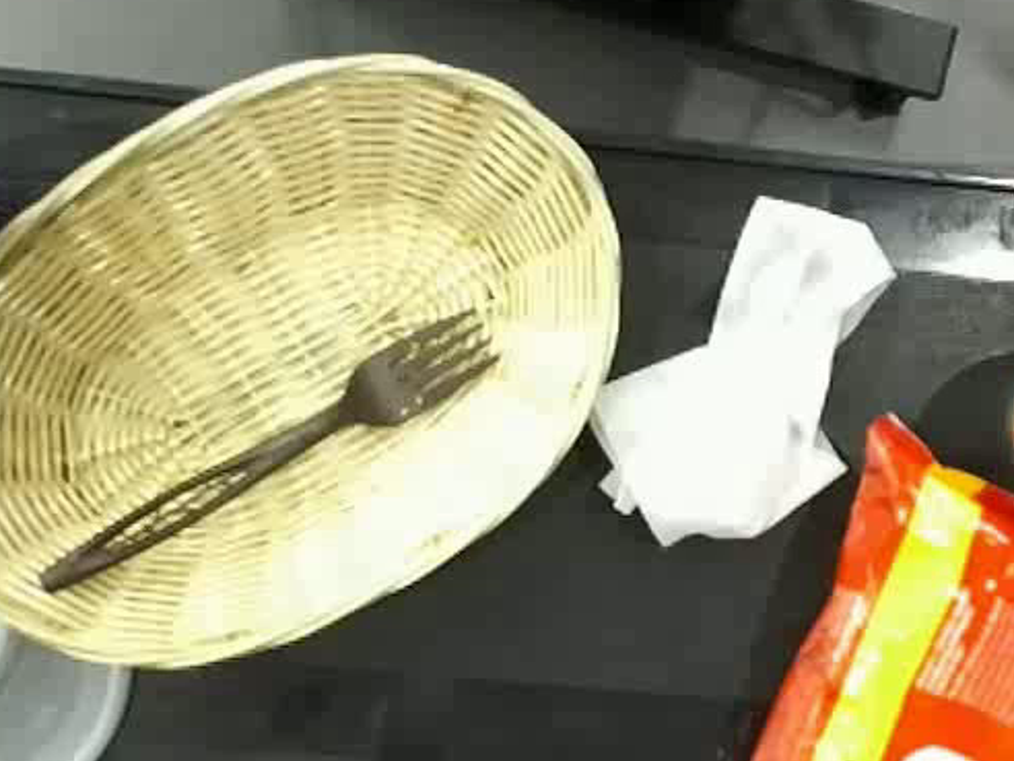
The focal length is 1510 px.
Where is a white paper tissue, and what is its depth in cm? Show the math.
Pixel: (707, 427)
Edge pixels: (646, 521), (876, 243)
Span in pixels = √((876 − 646)² + (521 − 243)²) = 361 px
Real span ≈ 12.8 cm
Distance = focal length × real span ÷ span in pixels = 1510 × 12.8 ÷ 361 = 53.5 cm
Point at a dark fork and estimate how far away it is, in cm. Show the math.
Pixel: (413, 376)
Edge pixels: (42, 587), (481, 336)
Span in pixels = √((481 − 42)² + (587 − 336)²) = 506 px
Real span ≈ 16.7 cm
Distance = focal length × real span ÷ span in pixels = 1510 × 16.7 ÷ 506 = 49.8 cm
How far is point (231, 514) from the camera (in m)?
0.52
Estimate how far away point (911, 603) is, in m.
0.49
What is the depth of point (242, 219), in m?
0.50
